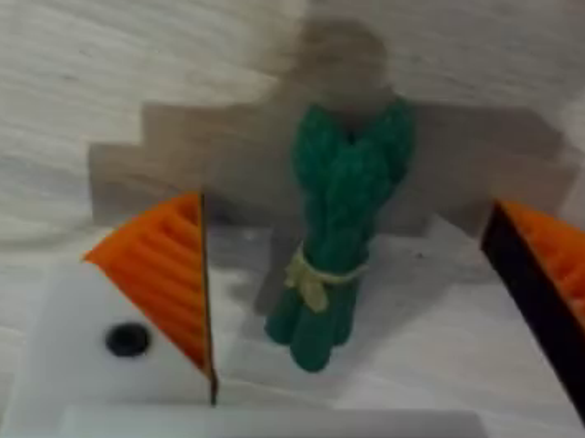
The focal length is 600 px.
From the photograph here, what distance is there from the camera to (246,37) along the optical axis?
0.533 feet

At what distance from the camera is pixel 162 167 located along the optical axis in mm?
187

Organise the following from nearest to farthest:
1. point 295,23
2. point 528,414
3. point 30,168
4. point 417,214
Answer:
point 295,23 < point 30,168 < point 417,214 < point 528,414

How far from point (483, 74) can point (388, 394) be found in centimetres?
15.0

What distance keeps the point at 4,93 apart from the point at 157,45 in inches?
1.94

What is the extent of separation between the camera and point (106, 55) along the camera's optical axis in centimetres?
16.2

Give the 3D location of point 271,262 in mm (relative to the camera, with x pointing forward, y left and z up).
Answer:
(216, 8, -16)

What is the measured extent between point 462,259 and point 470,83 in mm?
69

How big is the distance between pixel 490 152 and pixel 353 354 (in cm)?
10.2

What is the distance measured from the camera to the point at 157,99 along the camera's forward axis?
17.2cm

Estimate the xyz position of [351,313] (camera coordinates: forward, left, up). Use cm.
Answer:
(20.8, -1.9, -3.2)

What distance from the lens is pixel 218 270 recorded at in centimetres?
21.7

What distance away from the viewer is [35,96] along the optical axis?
0.551 feet

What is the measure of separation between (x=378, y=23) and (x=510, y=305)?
0.410 feet

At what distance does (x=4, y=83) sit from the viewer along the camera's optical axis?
0.539 feet

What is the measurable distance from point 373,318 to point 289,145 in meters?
0.086

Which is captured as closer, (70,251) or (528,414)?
(70,251)

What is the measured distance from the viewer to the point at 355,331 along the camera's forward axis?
0.797 ft

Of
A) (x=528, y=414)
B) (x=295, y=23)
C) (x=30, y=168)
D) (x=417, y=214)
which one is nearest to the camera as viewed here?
(x=295, y=23)

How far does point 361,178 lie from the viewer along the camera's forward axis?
6.48 inches

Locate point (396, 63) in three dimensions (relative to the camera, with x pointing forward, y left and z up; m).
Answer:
(0.171, -0.028, 0.043)

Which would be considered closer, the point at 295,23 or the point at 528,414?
the point at 295,23

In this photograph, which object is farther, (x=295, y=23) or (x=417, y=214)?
(x=417, y=214)
